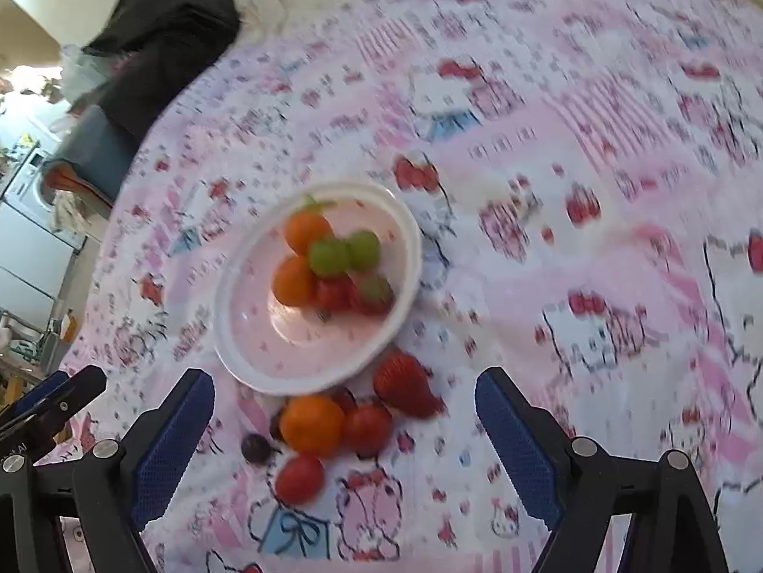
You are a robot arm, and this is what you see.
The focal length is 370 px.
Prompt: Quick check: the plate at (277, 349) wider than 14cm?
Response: yes

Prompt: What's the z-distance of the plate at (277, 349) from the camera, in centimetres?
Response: Approximately 30.3cm.

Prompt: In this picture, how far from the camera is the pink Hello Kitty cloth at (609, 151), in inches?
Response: The camera is 8.3in from the pink Hello Kitty cloth at (609, 151).

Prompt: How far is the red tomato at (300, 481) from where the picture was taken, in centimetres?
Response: The red tomato at (300, 481) sits about 19.9cm away.

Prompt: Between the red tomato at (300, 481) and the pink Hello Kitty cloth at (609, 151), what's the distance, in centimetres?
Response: Around 31.3cm, point to point.

